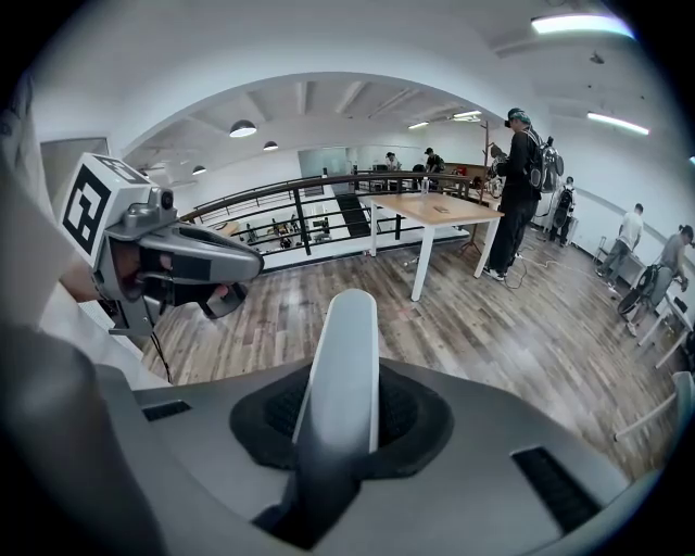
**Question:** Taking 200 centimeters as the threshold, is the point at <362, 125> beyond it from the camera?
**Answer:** Yes.

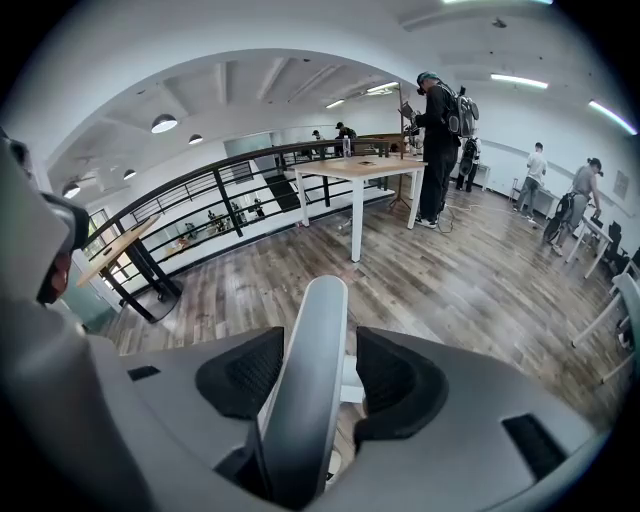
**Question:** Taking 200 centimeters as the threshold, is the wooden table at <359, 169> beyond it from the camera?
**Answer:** No.

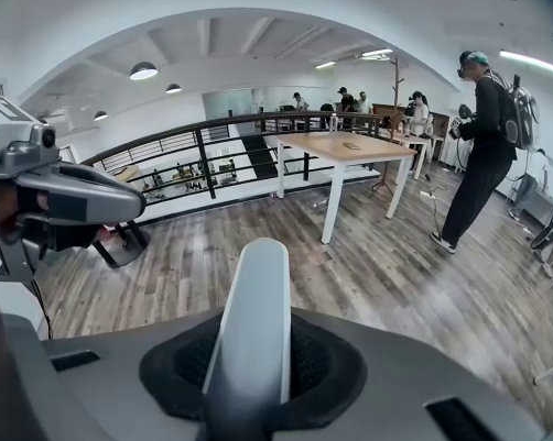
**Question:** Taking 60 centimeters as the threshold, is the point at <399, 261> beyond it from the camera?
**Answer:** Yes.

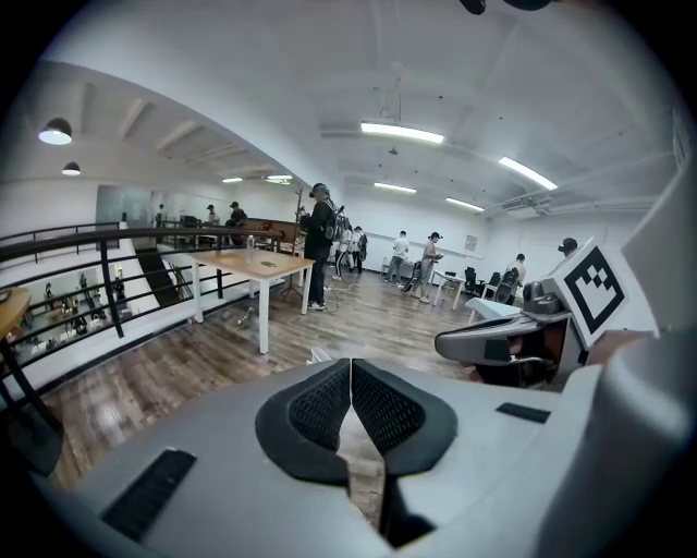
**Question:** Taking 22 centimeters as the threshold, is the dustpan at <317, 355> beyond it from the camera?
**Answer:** Yes.

